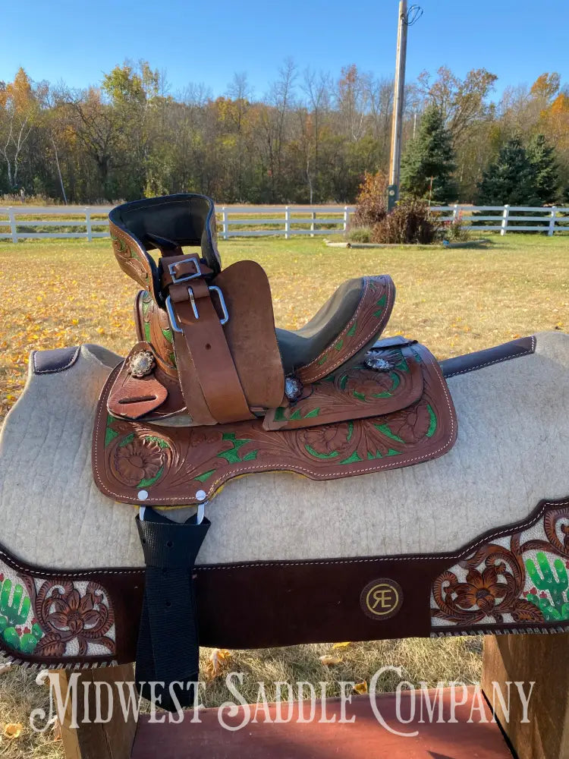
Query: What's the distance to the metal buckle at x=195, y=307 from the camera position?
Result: Around 82.4 cm.
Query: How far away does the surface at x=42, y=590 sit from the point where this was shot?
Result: Around 80.4 cm.
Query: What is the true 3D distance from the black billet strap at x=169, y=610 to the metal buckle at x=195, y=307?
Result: Around 37.5 cm.
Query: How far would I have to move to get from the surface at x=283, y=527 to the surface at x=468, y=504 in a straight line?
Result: Around 24.2 cm.
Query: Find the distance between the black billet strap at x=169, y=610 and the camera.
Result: Around 78.1 cm.
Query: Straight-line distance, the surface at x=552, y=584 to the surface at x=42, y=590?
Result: Around 65.6 cm.
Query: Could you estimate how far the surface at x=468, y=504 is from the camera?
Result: Around 83.5 cm.
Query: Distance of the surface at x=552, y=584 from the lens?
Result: Around 84.7 cm.
